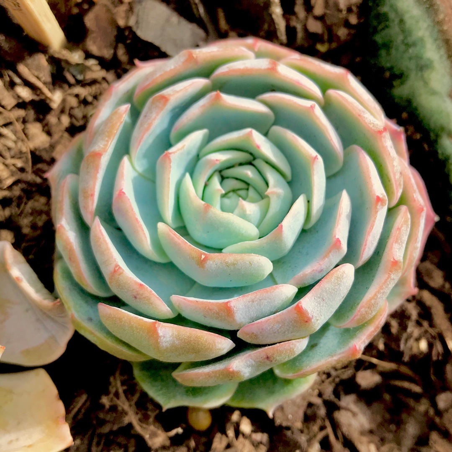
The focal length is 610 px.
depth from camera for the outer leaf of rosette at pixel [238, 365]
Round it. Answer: The outer leaf of rosette at pixel [238, 365] appears at a camera distance of 5 inches.
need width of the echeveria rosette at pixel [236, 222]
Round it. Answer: The true width of the echeveria rosette at pixel [236, 222] is 4 inches.
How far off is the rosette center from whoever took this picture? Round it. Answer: In camera coordinates, the rosette center has a depth of 7 inches.
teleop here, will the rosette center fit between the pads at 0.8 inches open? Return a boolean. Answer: False
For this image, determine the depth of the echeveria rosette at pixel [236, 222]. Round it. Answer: The echeveria rosette at pixel [236, 222] has a depth from the camera of 6 inches.
